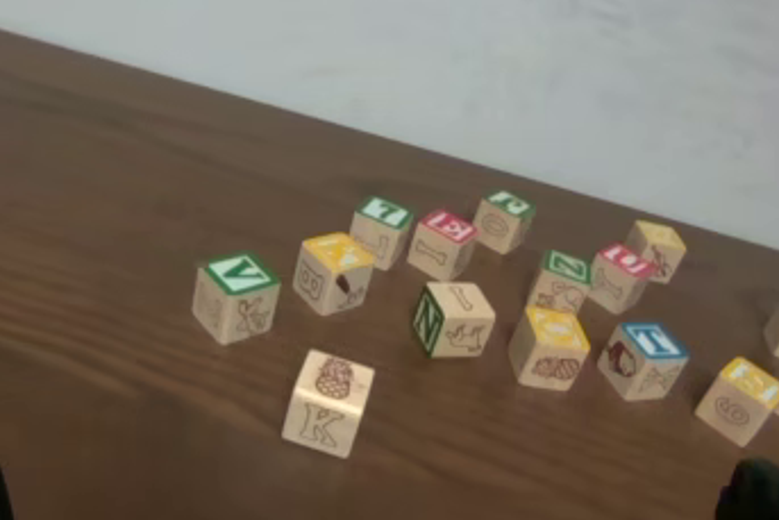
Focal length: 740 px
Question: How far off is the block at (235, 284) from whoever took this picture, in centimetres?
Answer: 35.2 cm

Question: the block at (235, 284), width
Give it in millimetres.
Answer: 46 mm

